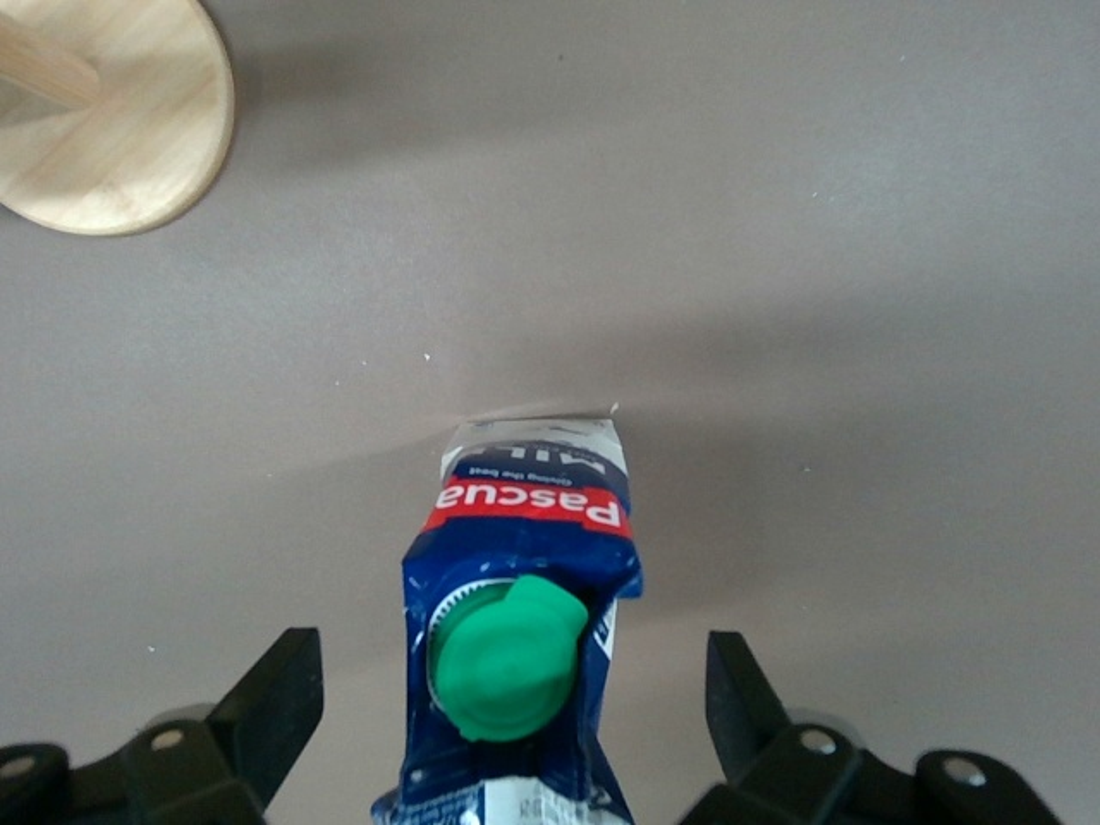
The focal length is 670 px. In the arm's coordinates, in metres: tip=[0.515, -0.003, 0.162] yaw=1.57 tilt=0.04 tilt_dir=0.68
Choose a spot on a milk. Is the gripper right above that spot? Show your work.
Milk: pixel (525, 602)
Going straight down, the gripper lands at: (513, 671)
Gap right in the picture ≈ 0.004 m
Gap up in the picture ≈ 0.027 m
Picture right, in the arm's axes = (cos(yaw), sin(yaw)) = (cos(1.57), sin(1.57)) = (0.001, 1.000)
Picture up, in the arm's axes = (-sin(yaw), cos(yaw)) = (-1.000, 0.001)
Move = gap right × picture right + gap up × picture up = 0.004 × (0.001, 1.000) + 0.027 × (-1.000, 0.001) = (-0.027, 0.004) m
New position = tip + move = (0.515, -0.003) + (-0.027, 0.004) = (0.488, 0.001) m
Length of the move = √((-0.027)² + 0.004²) = 0.027 m
Lined up (within 0.02 m)? 0.027 ≥ 0.02, so no
